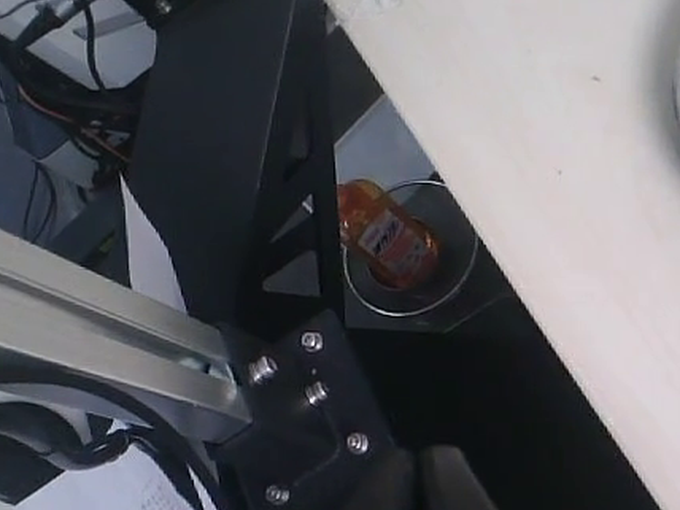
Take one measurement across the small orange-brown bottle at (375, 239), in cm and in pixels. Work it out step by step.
Real size: about 10.5 cm
Opposite edges: (359, 256), (404, 211)
Size in the image = sqrt((404 - 359)^2 + (256 - 211)^2) = 64 px
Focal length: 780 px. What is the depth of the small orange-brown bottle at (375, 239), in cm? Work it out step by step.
Distance from the camera = focal length * real size / size in the image = 780 * 10.5 / 64 = 128.0 cm
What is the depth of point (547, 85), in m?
0.386
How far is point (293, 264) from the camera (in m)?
0.597
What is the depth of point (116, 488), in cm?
45.8
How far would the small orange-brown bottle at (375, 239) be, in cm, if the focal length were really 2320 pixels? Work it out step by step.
Distance from the camera = focal length * real size / size in the image = 2320 * 10.5 / 64 = 380.6 cm
